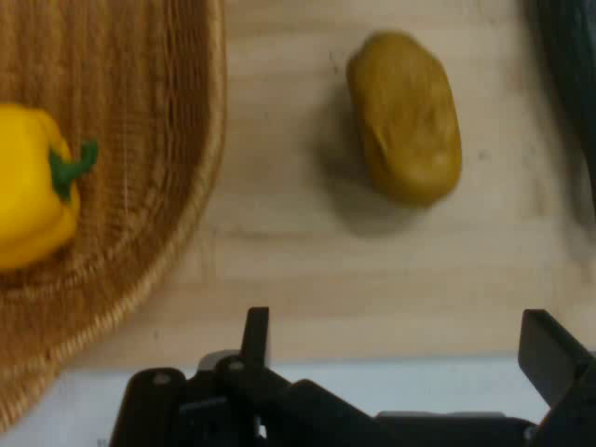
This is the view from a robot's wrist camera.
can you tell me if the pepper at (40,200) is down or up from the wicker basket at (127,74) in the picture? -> down
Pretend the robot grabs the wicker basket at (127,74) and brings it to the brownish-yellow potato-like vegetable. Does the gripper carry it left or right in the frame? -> right
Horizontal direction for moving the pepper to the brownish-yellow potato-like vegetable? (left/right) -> right
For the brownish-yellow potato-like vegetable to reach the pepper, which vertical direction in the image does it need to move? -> down
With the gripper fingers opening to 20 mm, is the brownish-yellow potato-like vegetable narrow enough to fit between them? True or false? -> false
